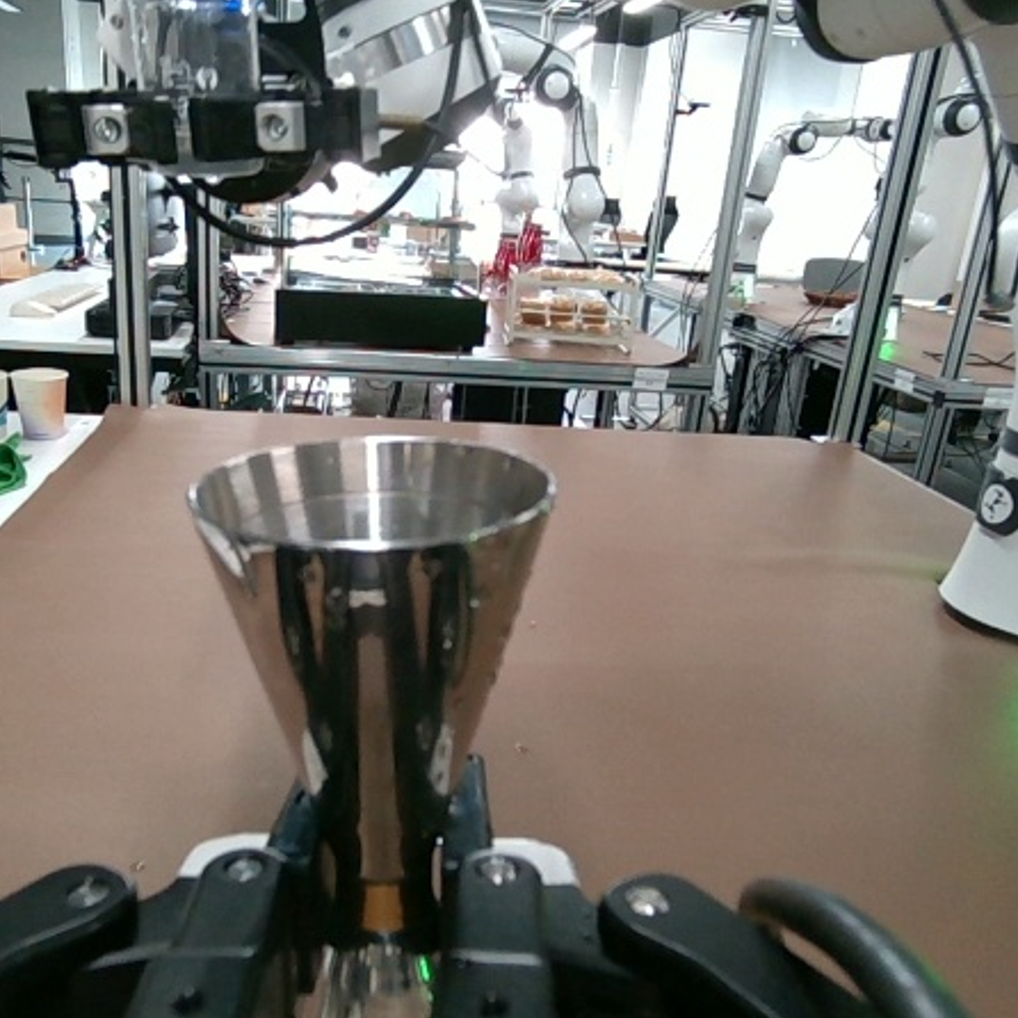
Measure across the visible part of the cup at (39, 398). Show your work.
Actual span ≈ 9.7 cm
Opposite edges: (39, 368), (39, 439)
Span in the image = 439 − 368 = 71 px
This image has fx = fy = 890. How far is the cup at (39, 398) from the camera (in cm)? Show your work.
Distance = focal length × actual span / span in the image = 890 × 9.7 / 71 = 121.6 cm
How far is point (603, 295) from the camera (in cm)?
222.1
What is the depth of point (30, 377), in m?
1.197
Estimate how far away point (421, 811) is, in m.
0.126
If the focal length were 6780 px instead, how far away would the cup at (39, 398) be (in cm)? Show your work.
Distance = focal length × actual span / span in the image = 6780 × 9.7 / 71 = 926.3 cm
